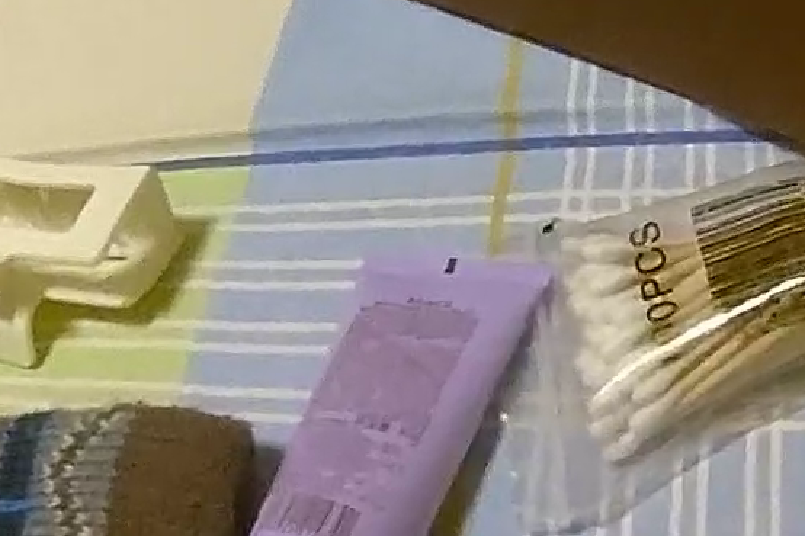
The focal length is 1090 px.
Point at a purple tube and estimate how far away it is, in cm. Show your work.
Pixel: (419, 360)
Edges: (288, 444), (436, 510)
Span in pixels = sqrt((436 - 288)**2 + (510 - 444)**2) = 162 px
Physical span ~ 3.2 cm
Depth = focal length * physical span / span in pixels = 1090 * 3.2 / 162 = 21.5 cm
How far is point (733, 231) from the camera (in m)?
0.20
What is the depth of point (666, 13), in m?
0.23
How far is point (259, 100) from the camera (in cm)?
29.4
